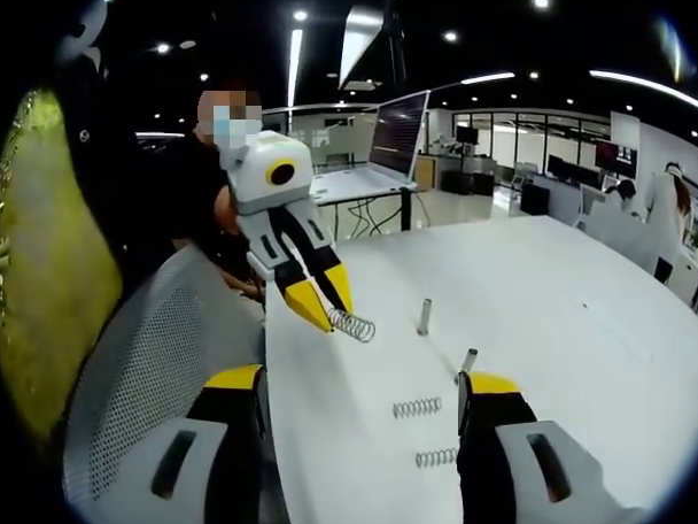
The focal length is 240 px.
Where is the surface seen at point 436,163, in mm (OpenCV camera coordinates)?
(1760, -2000, 4422)

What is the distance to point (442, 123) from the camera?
5033 millimetres

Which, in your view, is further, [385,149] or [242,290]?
[242,290]

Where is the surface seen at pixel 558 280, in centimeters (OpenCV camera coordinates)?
(48.1, 4.1, 40.5)

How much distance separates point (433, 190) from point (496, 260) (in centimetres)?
456.2

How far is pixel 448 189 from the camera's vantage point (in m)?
4.508

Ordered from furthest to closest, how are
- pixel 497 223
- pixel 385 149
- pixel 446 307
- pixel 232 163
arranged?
pixel 497 223 > pixel 385 149 > pixel 446 307 > pixel 232 163

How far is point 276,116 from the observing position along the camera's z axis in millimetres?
5246

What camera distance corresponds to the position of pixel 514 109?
3920mm

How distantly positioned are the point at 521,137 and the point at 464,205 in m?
2.910

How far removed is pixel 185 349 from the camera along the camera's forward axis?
20.7cm

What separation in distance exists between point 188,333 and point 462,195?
4994 millimetres

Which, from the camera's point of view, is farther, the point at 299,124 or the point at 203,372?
the point at 299,124

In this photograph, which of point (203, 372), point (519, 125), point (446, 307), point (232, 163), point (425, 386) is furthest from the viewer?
point (519, 125)

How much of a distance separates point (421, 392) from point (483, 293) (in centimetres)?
24.5

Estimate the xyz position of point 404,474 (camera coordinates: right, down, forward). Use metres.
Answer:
(0.050, 0.197, 0.158)

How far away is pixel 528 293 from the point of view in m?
0.383

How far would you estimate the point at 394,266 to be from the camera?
20.22 inches

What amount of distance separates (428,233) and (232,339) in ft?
1.870

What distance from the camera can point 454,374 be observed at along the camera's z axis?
25.9 centimetres

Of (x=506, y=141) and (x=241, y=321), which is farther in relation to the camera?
(x=506, y=141)

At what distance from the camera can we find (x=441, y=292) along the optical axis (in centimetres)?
41.6

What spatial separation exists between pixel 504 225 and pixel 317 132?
557.0 centimetres
